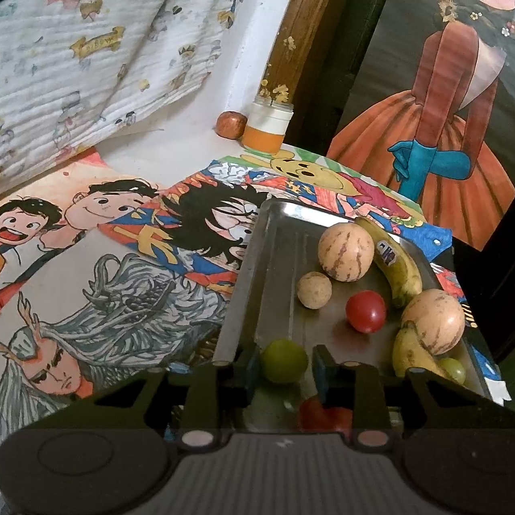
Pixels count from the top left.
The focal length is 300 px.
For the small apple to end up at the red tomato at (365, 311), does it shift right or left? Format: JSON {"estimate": "right"}
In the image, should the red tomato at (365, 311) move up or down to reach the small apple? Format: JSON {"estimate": "up"}
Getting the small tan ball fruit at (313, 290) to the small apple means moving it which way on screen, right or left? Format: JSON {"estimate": "left"}
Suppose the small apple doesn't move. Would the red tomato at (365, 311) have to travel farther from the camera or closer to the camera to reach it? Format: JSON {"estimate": "farther"}
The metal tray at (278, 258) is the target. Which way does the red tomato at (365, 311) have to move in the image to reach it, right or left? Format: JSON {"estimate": "left"}
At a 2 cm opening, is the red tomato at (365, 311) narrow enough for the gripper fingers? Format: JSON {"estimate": false}
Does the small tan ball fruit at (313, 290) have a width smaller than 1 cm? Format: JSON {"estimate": false}
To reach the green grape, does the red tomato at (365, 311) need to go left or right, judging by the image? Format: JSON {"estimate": "left"}
